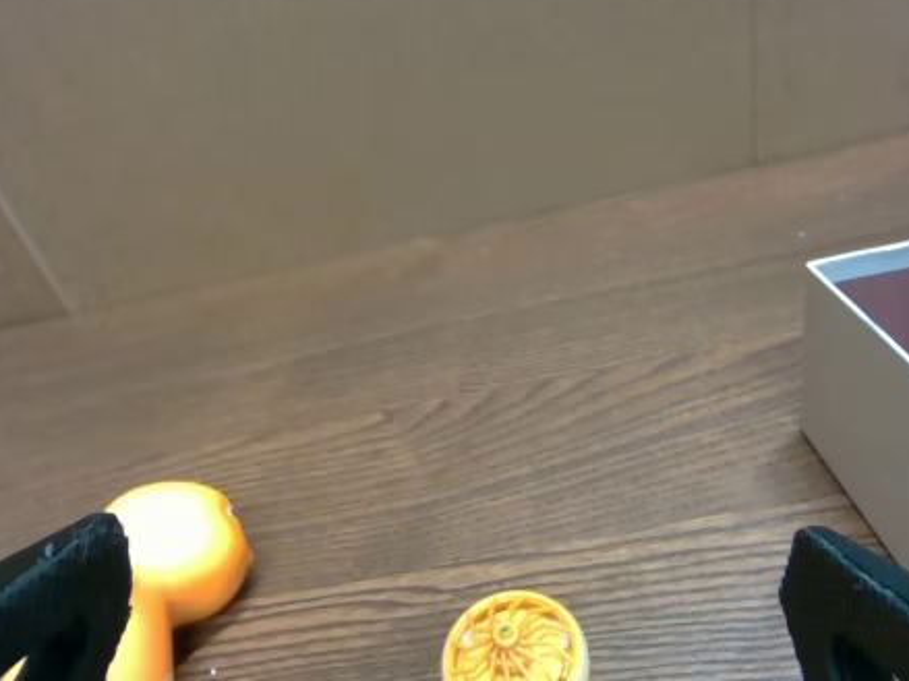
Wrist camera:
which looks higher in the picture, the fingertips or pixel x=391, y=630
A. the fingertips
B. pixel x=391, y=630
A. the fingertips
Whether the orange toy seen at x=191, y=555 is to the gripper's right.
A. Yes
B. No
B. No
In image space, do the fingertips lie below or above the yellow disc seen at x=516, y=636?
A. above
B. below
A. above
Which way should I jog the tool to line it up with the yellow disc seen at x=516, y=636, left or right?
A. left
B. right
B. right
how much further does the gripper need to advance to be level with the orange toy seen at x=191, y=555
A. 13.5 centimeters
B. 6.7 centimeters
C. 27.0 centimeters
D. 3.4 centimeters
A. 13.5 centimeters
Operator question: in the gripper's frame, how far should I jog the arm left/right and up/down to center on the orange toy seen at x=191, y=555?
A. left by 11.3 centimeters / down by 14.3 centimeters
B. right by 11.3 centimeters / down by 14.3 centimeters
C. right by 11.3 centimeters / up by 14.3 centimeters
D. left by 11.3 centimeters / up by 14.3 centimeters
A. left by 11.3 centimeters / down by 14.3 centimeters
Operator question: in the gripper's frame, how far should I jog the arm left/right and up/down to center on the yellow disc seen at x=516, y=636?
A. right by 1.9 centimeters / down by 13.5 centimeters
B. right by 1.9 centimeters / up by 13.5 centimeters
A. right by 1.9 centimeters / down by 13.5 centimeters
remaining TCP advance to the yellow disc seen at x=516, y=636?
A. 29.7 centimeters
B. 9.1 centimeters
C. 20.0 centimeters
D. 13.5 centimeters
B. 9.1 centimeters
